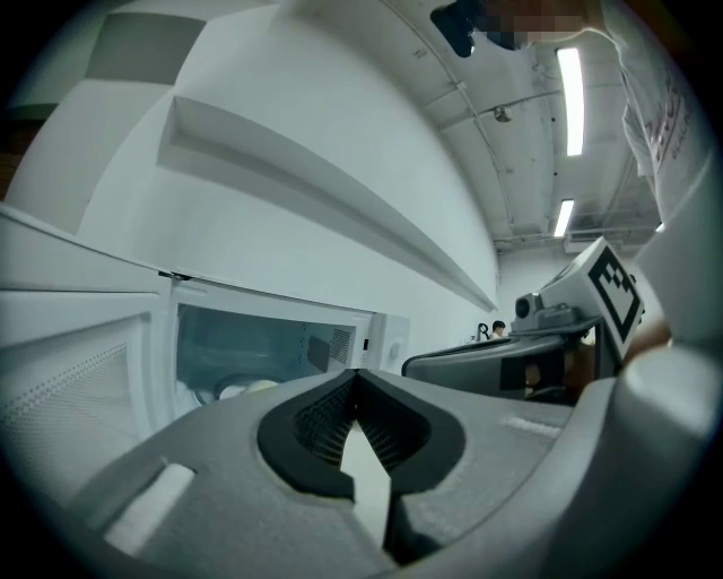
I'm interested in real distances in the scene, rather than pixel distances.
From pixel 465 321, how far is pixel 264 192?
2348 millimetres

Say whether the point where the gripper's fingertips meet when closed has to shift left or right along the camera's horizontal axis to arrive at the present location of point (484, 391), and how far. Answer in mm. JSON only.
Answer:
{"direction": "right", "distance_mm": 66}

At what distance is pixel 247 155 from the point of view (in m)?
0.454

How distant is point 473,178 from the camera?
78.19 inches

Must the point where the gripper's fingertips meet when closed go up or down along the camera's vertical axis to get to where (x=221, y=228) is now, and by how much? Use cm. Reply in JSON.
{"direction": "up", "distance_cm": 22.9}

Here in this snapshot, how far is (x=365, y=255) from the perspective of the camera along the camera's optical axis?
2.648 ft

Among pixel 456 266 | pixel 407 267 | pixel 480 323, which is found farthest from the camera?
pixel 480 323

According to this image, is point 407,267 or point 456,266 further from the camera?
point 456,266

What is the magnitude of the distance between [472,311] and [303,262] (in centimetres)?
248.8

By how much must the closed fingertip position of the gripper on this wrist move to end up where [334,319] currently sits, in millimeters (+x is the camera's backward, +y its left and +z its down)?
(-179, 46, 3)

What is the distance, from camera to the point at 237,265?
0.457 m

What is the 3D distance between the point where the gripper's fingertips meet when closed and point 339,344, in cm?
25.4

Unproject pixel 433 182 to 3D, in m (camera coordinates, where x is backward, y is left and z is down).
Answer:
(-1.059, -0.550, -0.754)

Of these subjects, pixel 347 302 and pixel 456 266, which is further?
pixel 456 266

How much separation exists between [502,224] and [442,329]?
3.121 meters

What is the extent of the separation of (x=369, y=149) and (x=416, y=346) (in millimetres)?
1165

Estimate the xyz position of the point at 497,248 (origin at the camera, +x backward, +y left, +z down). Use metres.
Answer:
(-3.641, -3.654, -1.008)

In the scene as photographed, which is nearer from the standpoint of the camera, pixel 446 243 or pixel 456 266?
pixel 446 243

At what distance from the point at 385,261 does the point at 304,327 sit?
1.907 ft

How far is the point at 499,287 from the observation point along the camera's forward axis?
11.781ft

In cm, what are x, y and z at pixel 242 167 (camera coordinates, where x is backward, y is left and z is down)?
(-44.9, 39.3, -40.9)

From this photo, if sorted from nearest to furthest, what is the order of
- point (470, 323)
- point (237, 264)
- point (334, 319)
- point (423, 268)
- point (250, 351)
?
1. point (334, 319)
2. point (250, 351)
3. point (237, 264)
4. point (423, 268)
5. point (470, 323)

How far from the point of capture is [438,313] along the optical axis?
4.422 ft

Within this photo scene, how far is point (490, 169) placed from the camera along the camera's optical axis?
174.0 centimetres

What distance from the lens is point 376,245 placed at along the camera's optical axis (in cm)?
86.2

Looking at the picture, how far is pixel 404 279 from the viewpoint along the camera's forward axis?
3.345ft

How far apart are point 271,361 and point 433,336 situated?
1.203 m
